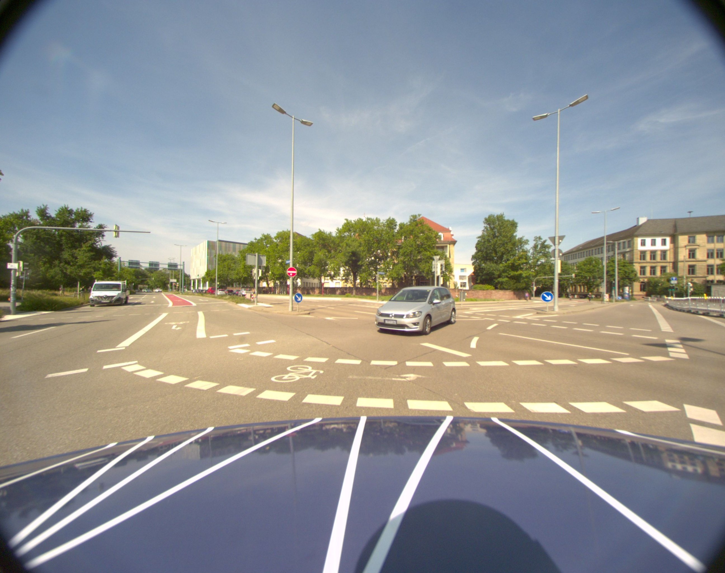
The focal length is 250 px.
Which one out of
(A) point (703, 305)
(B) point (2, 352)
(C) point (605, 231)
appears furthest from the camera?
(C) point (605, 231)

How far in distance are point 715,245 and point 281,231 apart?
119 meters

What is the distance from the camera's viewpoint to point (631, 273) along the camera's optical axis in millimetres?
71986

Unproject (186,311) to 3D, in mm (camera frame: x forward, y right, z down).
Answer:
(18581, -12932, 1608)

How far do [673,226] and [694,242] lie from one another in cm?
792

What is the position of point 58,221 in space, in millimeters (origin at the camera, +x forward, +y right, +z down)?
(52808, -63289, -14058)

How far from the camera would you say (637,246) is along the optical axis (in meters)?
76.2

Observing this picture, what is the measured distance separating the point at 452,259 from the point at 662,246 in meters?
64.1

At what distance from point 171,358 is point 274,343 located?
2.49m

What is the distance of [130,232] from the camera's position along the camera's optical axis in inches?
694

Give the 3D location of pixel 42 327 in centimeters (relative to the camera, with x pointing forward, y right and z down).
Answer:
(1141, -1441, 170)

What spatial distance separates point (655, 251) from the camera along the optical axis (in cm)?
7539

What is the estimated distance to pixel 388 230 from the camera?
57538 millimetres

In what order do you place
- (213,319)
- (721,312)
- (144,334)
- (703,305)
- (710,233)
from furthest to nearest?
(710,233) > (703,305) > (721,312) > (213,319) > (144,334)

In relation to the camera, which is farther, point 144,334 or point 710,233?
point 710,233

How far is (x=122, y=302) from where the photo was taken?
23.1 meters

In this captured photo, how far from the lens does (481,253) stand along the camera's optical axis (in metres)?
73.2

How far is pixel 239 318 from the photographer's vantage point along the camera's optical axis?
46.4 ft

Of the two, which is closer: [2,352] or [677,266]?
[2,352]

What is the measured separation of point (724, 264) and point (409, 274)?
72322mm

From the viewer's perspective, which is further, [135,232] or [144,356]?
[135,232]

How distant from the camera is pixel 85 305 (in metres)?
23.9

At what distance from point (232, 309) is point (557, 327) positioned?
2037cm
